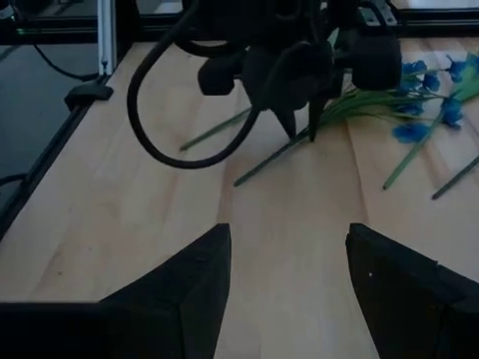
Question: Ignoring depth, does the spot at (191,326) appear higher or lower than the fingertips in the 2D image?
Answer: In the 2D image, the spot at (191,326) appears lower than the fingertips.

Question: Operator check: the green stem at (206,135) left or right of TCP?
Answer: Going by the photo, left.

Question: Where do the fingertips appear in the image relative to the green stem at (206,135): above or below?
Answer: The fingertips appear below the green stem at (206,135) in the image.

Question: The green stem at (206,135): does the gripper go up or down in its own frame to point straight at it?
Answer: Move down.

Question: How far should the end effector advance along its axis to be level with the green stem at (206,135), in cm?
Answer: Roughly 27.7 cm.

